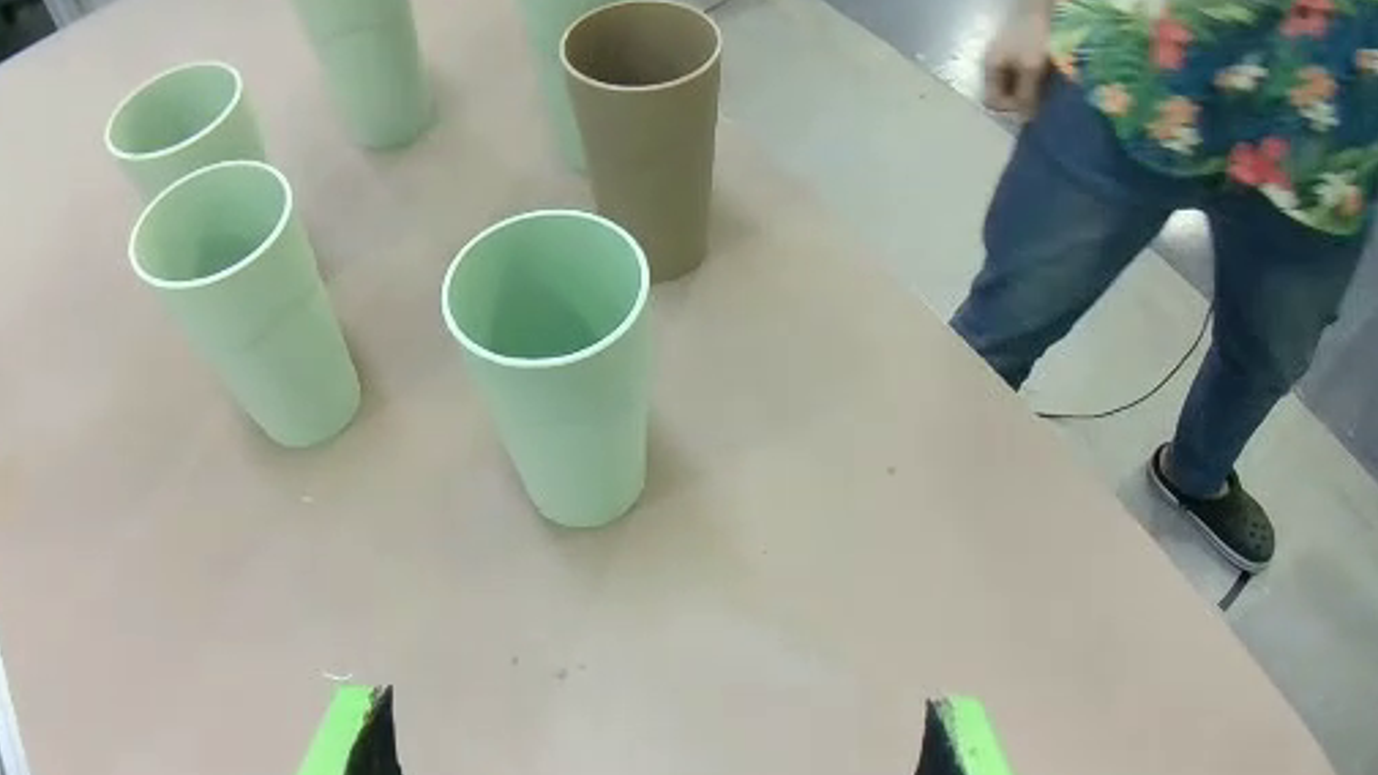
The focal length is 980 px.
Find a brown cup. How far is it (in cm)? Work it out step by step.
Pixel: (645, 132)
Opposite edges: (582, 139), (713, 139)
Size in the image = 713 - 582 = 131 px
True size ≈ 7.2 cm
Distance from the camera = focal length * true size / size in the image = 980 * 7.2 / 131 = 53.9 cm
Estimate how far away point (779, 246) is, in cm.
62.1
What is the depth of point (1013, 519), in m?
0.49
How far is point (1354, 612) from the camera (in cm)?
128.8
